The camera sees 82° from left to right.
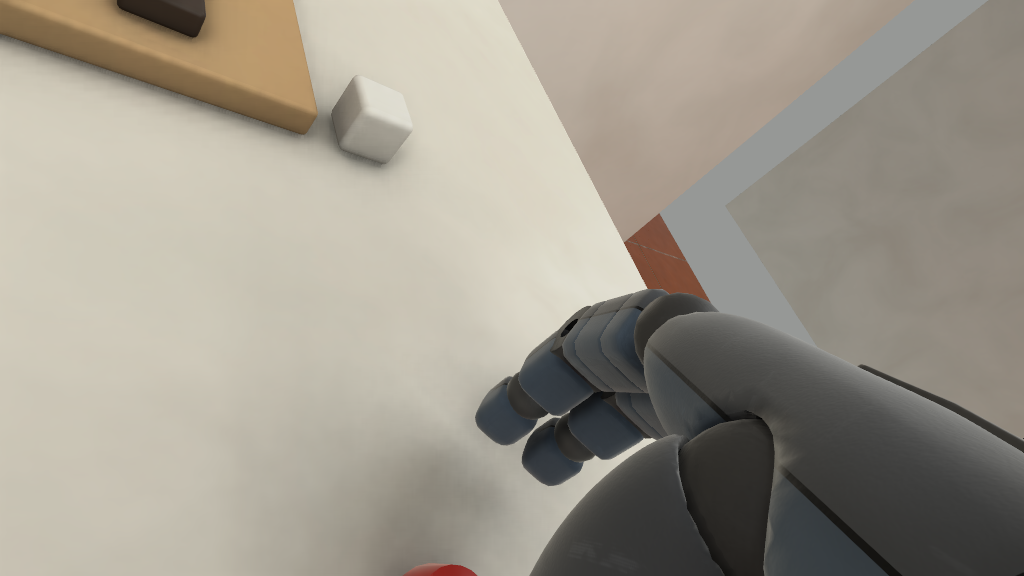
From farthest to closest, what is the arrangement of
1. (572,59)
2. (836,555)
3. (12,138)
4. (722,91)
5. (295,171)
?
1. (722,91)
2. (572,59)
3. (295,171)
4. (12,138)
5. (836,555)

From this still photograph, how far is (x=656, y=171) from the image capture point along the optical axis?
1.500 meters

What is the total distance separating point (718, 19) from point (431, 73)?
1006mm

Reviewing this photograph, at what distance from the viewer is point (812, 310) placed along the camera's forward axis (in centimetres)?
338.5

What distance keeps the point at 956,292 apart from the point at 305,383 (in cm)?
354.5

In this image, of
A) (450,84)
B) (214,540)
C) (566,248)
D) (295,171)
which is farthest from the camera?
(450,84)

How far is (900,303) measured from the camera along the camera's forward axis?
3079 millimetres

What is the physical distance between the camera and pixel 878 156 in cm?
325.4

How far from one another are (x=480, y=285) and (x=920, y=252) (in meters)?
3.508

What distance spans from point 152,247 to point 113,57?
69mm

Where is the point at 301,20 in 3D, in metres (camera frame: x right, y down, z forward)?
(-0.100, -0.127, 0.283)

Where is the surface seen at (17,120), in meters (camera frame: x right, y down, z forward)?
(-0.132, -0.045, 0.159)

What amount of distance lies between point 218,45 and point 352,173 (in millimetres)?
63

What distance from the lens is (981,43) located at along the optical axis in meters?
2.990

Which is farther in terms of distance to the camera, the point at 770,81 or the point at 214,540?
the point at 770,81

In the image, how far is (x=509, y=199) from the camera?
1.028 ft

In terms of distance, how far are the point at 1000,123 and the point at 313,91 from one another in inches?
144.62

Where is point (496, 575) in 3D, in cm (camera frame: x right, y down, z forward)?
(-0.4, 8.3, 17.2)

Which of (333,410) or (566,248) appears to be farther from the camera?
(566,248)

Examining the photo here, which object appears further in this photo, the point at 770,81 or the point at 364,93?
the point at 770,81

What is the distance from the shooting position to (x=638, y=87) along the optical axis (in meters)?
1.235

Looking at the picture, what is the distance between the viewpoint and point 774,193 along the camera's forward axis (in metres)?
3.642

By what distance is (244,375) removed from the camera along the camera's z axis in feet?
0.518
